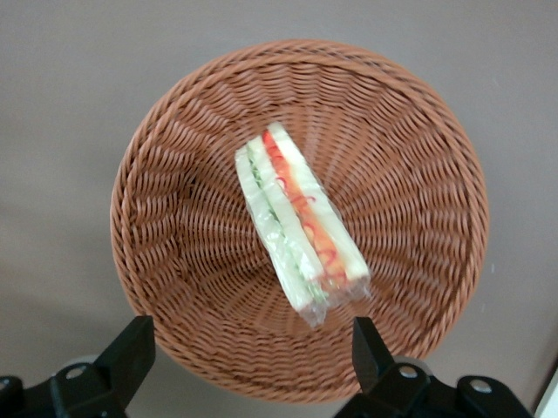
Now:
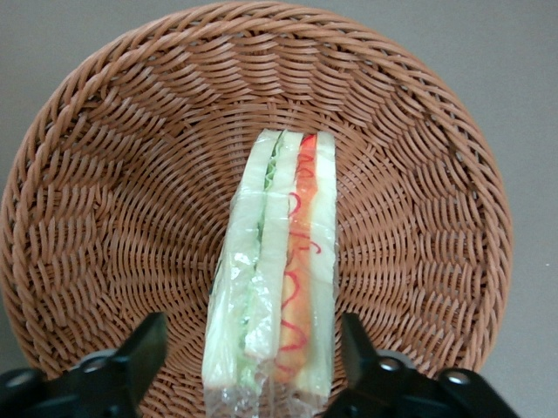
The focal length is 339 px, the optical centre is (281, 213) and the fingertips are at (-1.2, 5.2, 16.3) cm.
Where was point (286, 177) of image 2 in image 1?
[267, 171]
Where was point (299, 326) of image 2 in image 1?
[327, 247]
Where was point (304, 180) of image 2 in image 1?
[278, 164]
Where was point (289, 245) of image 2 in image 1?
[294, 209]
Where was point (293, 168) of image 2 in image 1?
[268, 162]
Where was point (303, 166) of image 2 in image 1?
[274, 155]
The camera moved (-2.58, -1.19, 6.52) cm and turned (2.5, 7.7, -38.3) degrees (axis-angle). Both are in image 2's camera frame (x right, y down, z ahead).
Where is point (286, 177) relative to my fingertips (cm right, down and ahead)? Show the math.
Match in image 1: (267, 171)
Lens distortion: small
Without the rotation = (267, 171) rotated by (-2.5, -7.7, 38.3) degrees = (249, 170)
Disparity in x = 249 - 286 = -37 px
Pixels from centre = 249 - 281 = -32 px
Depth = (focal length × move right - pixels from centre × move ahead) / disparity = (339 × (-2.58) - (-32) × 6.52) / (-37) = (-874.62 - (-208.64)) / (-37) = -665.98 / (-37) = 18.0 cm
Right of the camera = (x - centre x) × depth / focal length = (286 - 281) × 18.0 / 339 = 0.3 cm
Down from the camera = (y - centre y) × depth / focal length = (177 - 213) × 18.0 / 339 = -1.9 cm
Offset = (right, down, depth) - fingertips = (0.3, -1.9, 18.0) - (-1.2, 5.2, 16.3) = (1.5, -7.1, 1.7) cm
Would closing now pinch that exact spot? no
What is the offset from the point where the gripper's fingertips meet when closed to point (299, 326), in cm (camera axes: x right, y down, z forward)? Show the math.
Match in image 1: (327, 247)
Lens distortion: small
Without the rotation = (327, 247) rotated by (-2.5, -7.7, 38.3) degrees = (249, 267)
Disparity in y = 267 - 326 = -59 px
Pixels from centre = 267 - 213 = 54 px
Depth = (focal length × move down - pixels from centre × move ahead) / disparity = (339 × (-1.19) - 54 × 6.52) / (-59) = (-403.41 - 352.08) / (-59) = -755.49 / (-59) = 12.8 cm
Right of the camera = (x - centre x) × depth / focal length = (299 - 281) × 12.8 / 339 = 0.7 cm
Down from the camera = (y - centre y) × depth / focal length = (326 - 213) × 12.8 / 339 = 4.3 cm
Offset = (right, down, depth) - fingertips = (0.7, 4.3, 12.8) - (-1.2, 5.2, 16.3) = (1.9, -0.9, -3.5) cm
Would closing now pinch that exact spot? maybe
